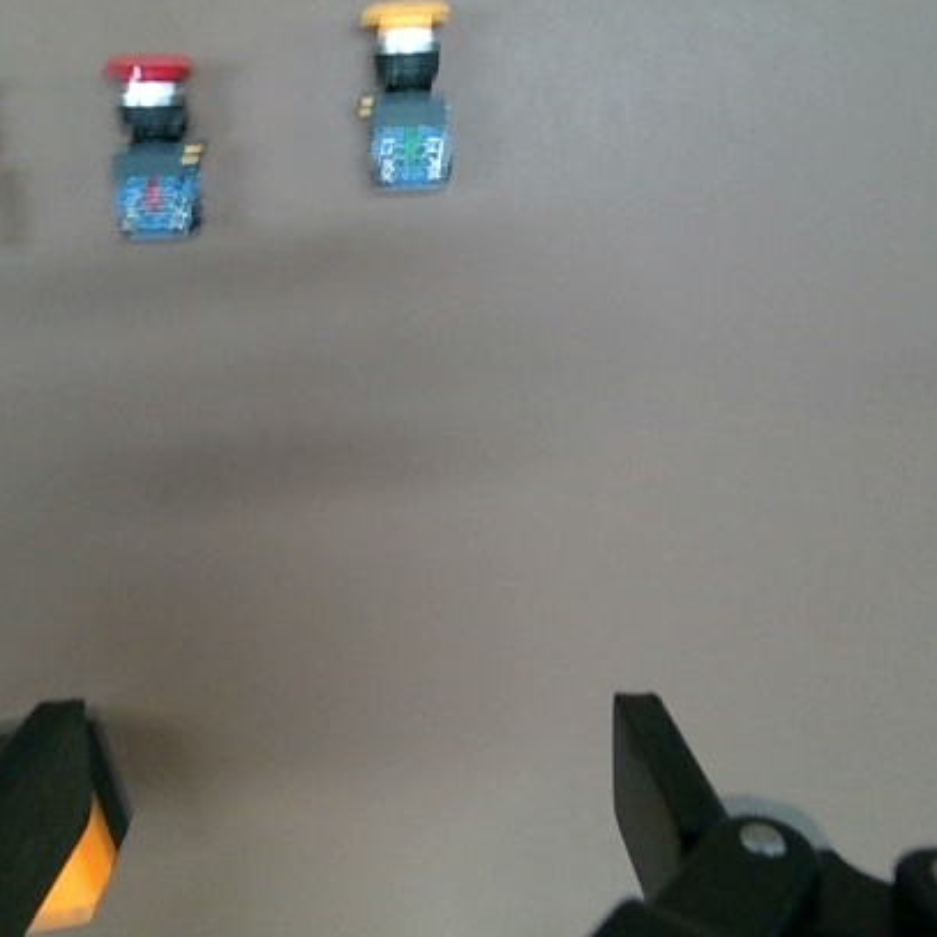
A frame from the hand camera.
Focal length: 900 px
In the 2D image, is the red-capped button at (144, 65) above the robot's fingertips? Yes.
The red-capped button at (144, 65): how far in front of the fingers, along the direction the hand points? About 25.2 centimeters.
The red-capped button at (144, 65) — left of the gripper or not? Yes.
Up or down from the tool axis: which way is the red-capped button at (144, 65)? Up.
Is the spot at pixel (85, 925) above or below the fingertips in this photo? Below.
